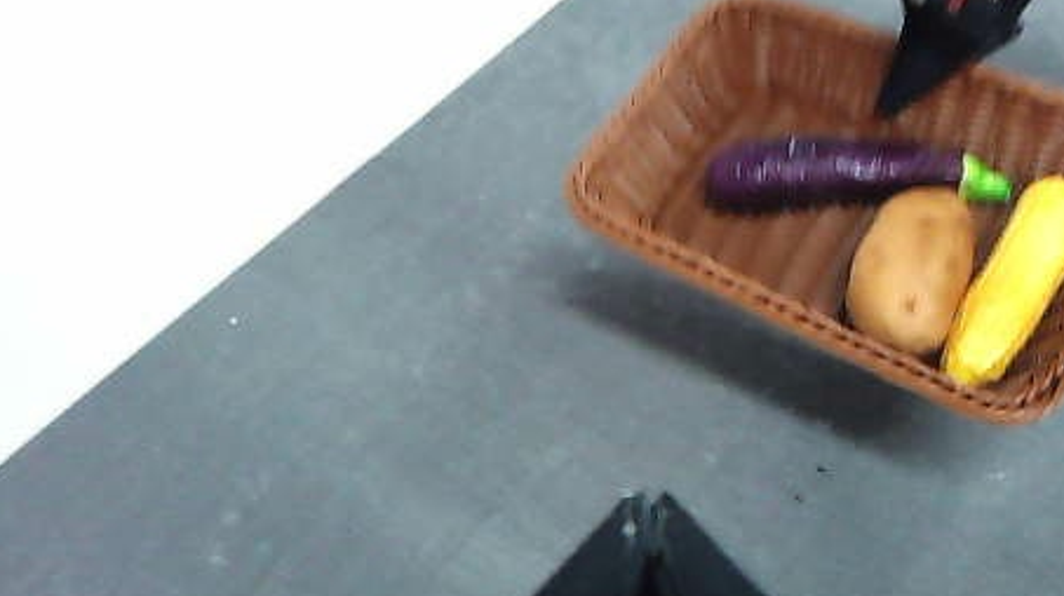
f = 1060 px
[request] How far away from the viewer does the tan potato at <914, 259> sit?
[reply] 589 mm
[request] Judging by the image, how wide do you think the tan potato at <914, 259> is?
[reply] 64 mm
[request] From this vantage point, how far off is the eggplant at <795, 170>?
[reply] 667 mm
